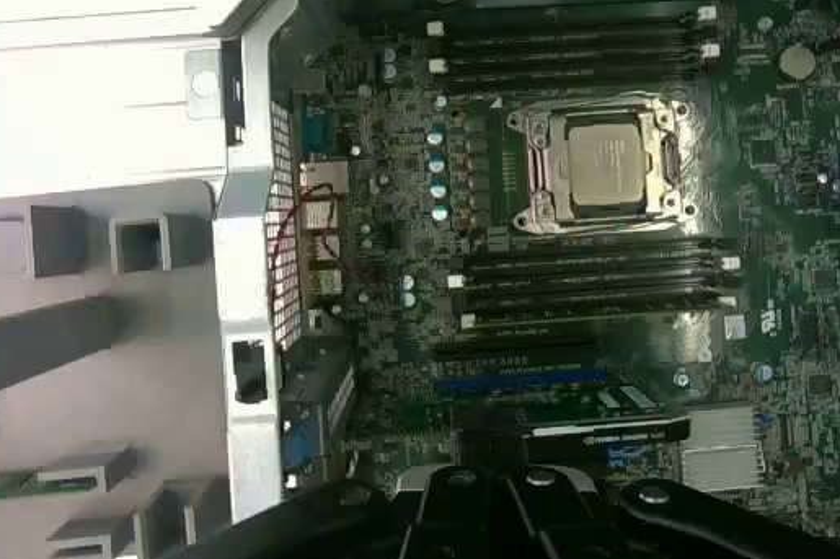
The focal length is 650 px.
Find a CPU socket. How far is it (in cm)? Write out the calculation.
Location: (604, 155)
Endpoints: (529, 168), (681, 160)
Apparent span = √((681 - 529)² + (168 - 160)²) = 152 px
Actual span ≈ 8.5 cm
Depth = focal length × actual span / apparent span = 650 × 8.5 / 152 = 36.3 cm
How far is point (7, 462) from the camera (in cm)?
35.7
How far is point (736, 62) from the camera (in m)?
0.36
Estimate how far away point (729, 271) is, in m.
0.35
